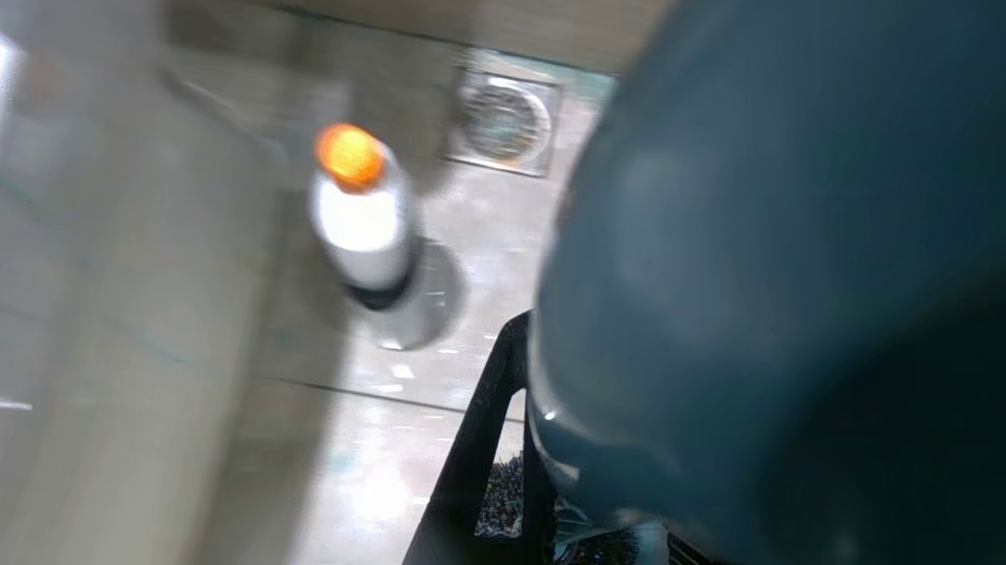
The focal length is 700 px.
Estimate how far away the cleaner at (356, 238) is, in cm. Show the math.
Actual size ≈ 5.6 cm
Opposite edges: (323, 245), (415, 228)
Size in pixels = √((415 − 323)² + (245 − 228)²) = 94 px
Distance = focal length × actual size / size in pixels = 700 × 5.6 / 94 = 41.7 cm
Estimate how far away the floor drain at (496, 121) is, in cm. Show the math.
Actual size ≈ 9.6 cm
Opposite edges: (454, 114), (552, 131)
Size in pixels = √((552 − 454)² + (131 − 114)²) = 99 px
Distance = focal length × actual size / size in pixels = 700 × 9.6 / 99 = 67.9 cm
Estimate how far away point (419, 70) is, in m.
0.68
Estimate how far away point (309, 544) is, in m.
0.58
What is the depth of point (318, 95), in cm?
65.9
